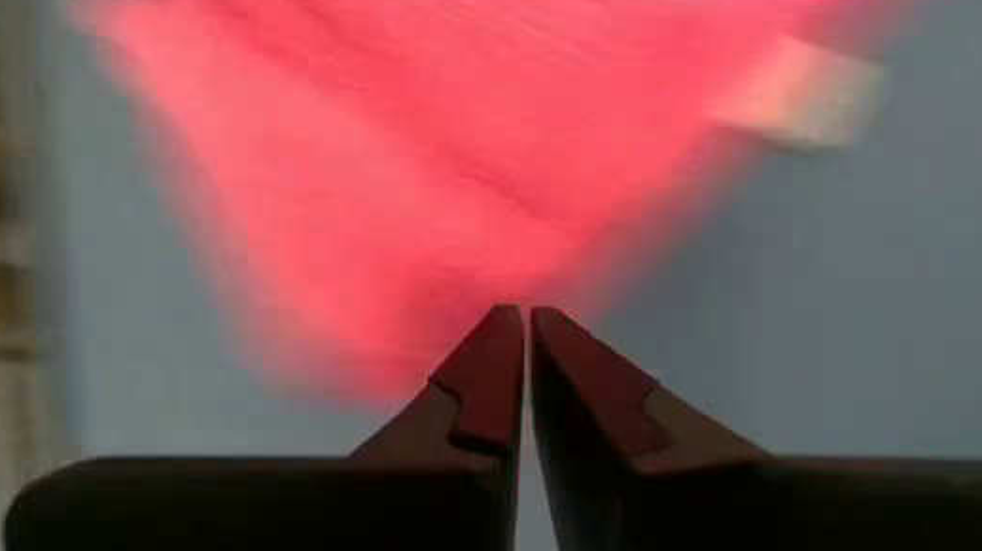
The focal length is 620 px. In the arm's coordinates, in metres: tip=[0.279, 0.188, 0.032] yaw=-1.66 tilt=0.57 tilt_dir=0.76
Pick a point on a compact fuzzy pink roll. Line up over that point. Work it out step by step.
Compact fuzzy pink roll: at (428, 63)
Going straight down, the gripper lands at: (570, 311)
Gap right in the picture ≈ -0.033 m
Gap up in the picture ≈ 0.058 m
Picture right, in the arm's axes = (cos(yaw), sin(yaw)) = (cos(-1.66), sin(-1.66)) = (-0.089, -0.996)
Picture up, in the arm's axes = (-sin(yaw), cos(yaw)) = (0.996, -0.089)
Move = gap right × picture right + gap up × picture up = -0.033 × (-0.089, -0.996) + 0.058 × (0.996, -0.089) = (0.061, 0.028) m
New position = tip + move = (0.279, 0.188) + (0.061, 0.028) = (0.340, 0.216) m
Length of the move = √(0.061² + 0.028²) = 0.067 m
Already lined up (within 0.02 m)? 0.067 ≥ 0.02, so no
